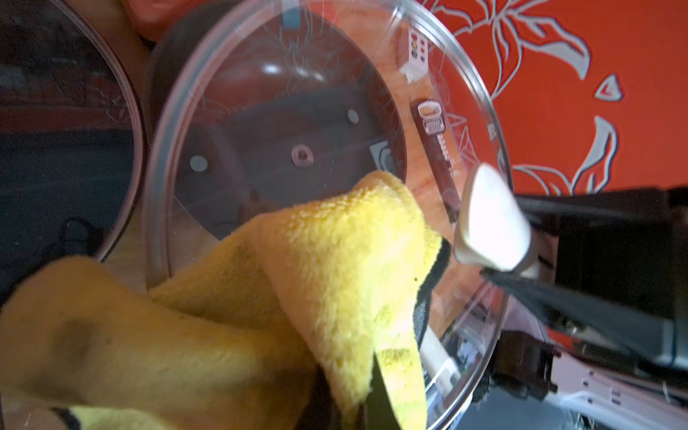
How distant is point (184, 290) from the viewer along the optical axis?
87 millimetres

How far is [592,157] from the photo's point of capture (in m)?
0.48

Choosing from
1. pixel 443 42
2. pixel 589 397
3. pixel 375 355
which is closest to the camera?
pixel 375 355

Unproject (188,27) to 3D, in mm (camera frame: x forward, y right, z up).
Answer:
(235, -157, 166)

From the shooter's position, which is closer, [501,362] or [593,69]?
[501,362]

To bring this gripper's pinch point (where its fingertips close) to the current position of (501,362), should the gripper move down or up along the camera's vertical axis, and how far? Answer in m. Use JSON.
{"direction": "down", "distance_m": 0.189}

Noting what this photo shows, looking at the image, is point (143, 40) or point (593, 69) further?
point (593, 69)

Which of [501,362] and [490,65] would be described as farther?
[490,65]

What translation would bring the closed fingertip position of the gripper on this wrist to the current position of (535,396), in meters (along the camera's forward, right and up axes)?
(0.276, 0.289, -0.222)

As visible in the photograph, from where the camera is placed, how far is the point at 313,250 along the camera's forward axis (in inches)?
2.96

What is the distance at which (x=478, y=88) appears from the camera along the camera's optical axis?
0.20 meters

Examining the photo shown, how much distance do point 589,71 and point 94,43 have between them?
707 millimetres

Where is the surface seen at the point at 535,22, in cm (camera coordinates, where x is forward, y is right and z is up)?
(47.7, 37.2, 34.5)

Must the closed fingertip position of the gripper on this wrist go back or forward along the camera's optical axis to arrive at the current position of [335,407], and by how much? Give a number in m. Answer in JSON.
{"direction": "back", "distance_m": 0.028}

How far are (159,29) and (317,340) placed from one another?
34.3 cm

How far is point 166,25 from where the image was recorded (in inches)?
10.07

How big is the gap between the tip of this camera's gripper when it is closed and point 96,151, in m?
0.31

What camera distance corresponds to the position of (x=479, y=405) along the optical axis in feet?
1.58

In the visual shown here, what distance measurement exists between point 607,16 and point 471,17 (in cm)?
24.2

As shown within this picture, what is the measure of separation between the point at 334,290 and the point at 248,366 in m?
0.04

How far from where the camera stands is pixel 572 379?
13.97 inches

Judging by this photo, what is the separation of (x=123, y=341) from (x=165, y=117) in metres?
0.09

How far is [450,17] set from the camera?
0.59m

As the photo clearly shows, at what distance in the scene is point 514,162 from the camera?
59.4cm

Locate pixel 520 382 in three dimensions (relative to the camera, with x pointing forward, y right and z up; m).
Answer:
(0.379, 0.271, -0.258)

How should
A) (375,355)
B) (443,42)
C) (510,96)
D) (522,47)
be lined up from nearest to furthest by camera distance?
(375,355), (443,42), (522,47), (510,96)

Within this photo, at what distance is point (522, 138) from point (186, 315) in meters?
0.69
